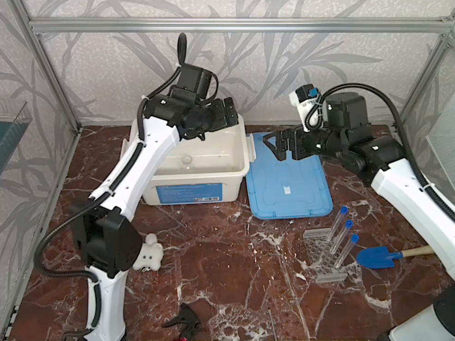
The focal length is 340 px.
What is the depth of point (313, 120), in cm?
69.8
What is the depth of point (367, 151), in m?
0.556
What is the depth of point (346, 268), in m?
0.901
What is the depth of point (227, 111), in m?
0.781
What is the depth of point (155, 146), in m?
0.573
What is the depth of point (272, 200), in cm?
103.0
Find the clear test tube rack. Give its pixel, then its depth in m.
(320, 260), 0.912 m
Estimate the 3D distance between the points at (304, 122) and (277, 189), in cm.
40.0
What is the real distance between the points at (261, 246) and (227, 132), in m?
0.360
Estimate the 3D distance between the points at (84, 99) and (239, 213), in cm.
66.8
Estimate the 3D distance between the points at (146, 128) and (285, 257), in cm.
55.3
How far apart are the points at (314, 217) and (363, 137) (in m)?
0.443
